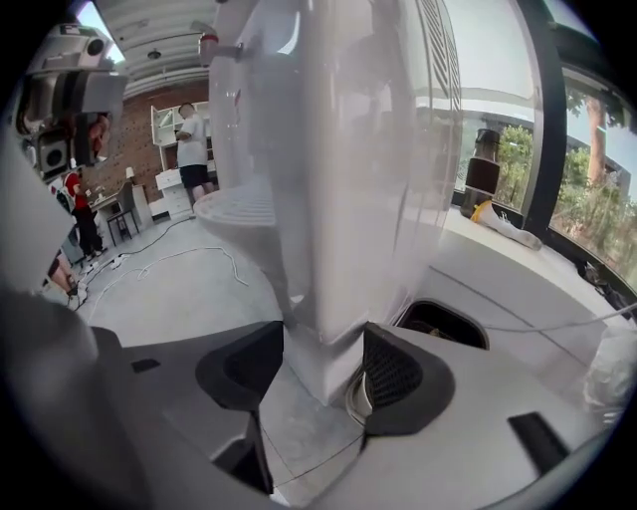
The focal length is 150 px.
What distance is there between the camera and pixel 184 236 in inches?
47.85

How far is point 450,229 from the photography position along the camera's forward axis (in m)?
0.247

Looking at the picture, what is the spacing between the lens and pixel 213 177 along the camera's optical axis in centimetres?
194.3

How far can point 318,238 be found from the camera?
0.059 meters

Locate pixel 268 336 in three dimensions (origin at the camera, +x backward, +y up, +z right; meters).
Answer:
(-0.074, -0.046, -0.029)

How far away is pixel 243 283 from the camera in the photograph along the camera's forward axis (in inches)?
27.49

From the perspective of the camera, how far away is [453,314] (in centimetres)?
27.1

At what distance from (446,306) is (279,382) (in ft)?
1.531

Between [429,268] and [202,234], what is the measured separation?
65.75 inches

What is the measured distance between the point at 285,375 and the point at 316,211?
0.463m

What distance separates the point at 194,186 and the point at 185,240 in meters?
1.039

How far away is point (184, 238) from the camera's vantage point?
1.174 metres

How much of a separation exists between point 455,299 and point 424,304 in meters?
0.073

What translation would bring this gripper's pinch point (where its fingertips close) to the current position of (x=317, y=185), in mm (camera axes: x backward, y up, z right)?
(56, 76, 6)

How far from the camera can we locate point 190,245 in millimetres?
1047

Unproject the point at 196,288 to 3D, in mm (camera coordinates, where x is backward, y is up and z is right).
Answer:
(-649, -189, -646)

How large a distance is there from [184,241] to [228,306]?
1063mm

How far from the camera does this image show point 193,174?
154.4cm

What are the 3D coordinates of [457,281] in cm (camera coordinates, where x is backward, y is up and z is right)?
(-25.6, -6.3, 29.2)
